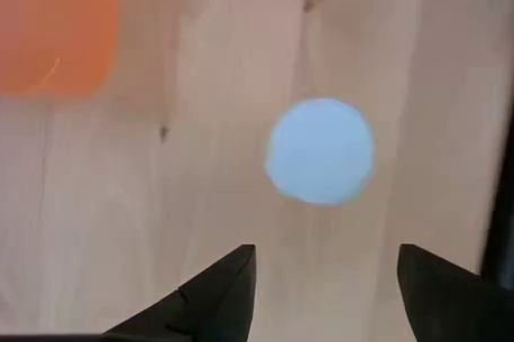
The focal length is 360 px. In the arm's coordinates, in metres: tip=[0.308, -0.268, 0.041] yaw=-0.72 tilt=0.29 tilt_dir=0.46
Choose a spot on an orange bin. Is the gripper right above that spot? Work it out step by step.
Orange bin: at (20, 45)
Where the gripper would land: (302, 236)
Error right in the image ≈ -0.110 m
Error up in the image ≈ 0.077 m
Image right, in the arm's axes = (cos(yaw), sin(yaw)) = (cos(-0.72), sin(-0.72)) = (0.752, -0.659)
Image up, in the arm's axes = (-sin(yaw), cos(yaw)) = (0.659, 0.752)
Move = error right · image right + error up · image up = -0.110 · (0.752, -0.659) + 0.077 · (0.659, 0.752) = (-0.032, 0.130) m
New position = tip + move = (0.308, -0.268) + (-0.032, 0.130) = (0.276, -0.138) m
Distance to move = √((-0.032)² + 0.130²) = 0.134 m
Lined up (within 0.02 m)? 0.134 ≥ 0.02, so no
